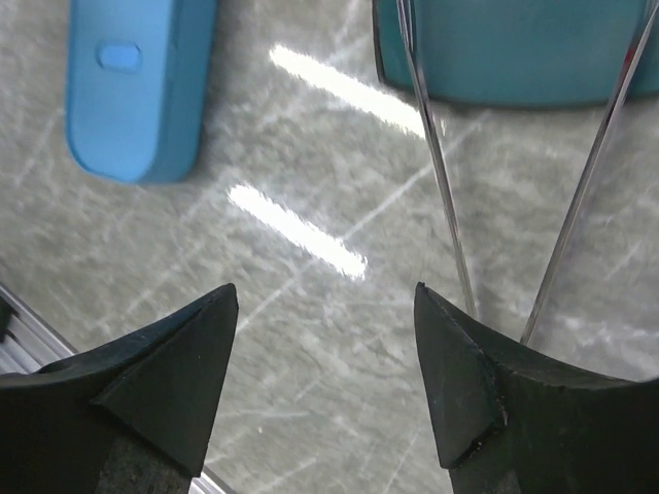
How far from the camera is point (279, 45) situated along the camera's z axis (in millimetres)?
308

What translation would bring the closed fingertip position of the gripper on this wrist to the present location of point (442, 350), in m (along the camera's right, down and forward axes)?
(0.033, 0.010, -0.042)

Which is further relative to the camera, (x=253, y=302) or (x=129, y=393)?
(x=253, y=302)

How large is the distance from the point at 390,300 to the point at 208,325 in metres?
0.193

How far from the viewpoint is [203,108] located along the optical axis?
1.108ft

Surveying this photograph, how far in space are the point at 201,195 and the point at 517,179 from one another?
0.250m

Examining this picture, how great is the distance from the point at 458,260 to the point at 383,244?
5.4 cm

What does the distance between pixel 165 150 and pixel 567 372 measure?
304 millimetres

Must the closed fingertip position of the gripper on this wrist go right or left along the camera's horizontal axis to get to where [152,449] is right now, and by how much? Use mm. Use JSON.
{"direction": "left", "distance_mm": 34}

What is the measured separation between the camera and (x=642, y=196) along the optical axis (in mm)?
234

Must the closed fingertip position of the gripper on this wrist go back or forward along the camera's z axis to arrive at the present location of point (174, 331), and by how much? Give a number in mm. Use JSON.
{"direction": "back", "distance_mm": 49}

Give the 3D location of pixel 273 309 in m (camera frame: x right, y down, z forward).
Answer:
(-0.052, 0.053, 0.334)

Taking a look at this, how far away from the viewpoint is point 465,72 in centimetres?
24.3

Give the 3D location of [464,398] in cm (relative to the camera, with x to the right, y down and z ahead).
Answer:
(2.8, 3.4, 8.8)

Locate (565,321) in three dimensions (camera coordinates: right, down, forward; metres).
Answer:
(0.145, 0.049, 0.255)

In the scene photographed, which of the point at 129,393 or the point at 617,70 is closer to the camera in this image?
the point at 129,393

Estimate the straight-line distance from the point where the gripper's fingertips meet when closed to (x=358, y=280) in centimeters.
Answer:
15.7

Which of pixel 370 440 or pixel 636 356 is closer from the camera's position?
pixel 636 356

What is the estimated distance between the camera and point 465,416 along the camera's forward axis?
0.287 feet

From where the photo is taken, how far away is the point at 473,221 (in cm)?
27.0

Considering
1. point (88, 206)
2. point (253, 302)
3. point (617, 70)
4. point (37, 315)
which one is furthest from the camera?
point (37, 315)

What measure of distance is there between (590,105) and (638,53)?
32mm

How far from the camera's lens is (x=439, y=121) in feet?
0.889

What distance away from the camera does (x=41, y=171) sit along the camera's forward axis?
1.386 ft

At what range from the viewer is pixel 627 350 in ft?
0.803

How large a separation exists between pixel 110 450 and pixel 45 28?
1.578 ft

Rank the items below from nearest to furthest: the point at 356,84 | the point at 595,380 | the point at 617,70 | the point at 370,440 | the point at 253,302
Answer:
the point at 595,380 < the point at 617,70 < the point at 356,84 < the point at 370,440 < the point at 253,302
